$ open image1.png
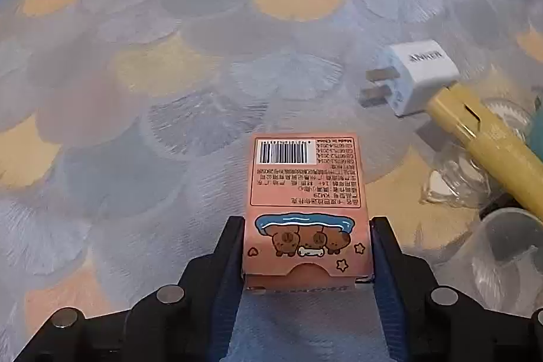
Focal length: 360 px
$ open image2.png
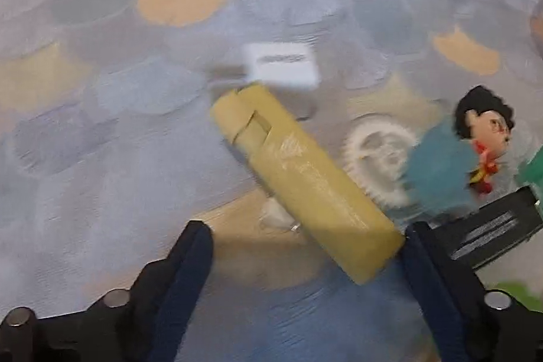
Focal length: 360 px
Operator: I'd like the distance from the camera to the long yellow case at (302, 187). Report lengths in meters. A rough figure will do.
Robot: That's 0.12m.
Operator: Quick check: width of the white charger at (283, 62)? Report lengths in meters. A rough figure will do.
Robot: Close to 0.03m.
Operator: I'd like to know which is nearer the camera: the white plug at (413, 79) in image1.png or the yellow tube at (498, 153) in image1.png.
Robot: The yellow tube is closer.
